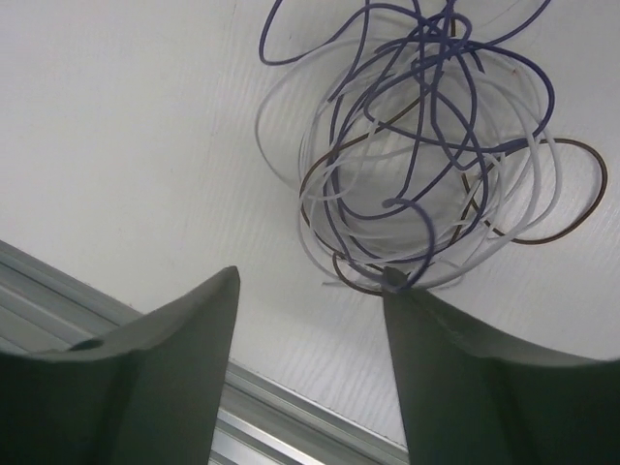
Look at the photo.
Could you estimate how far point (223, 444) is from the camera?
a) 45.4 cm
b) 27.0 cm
b
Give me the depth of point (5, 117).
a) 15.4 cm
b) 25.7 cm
b
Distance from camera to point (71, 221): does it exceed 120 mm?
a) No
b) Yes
b
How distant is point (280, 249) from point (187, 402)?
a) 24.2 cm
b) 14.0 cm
b
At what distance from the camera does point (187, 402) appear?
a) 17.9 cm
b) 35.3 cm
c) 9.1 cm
c
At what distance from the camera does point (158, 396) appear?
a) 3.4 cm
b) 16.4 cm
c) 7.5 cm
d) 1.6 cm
c
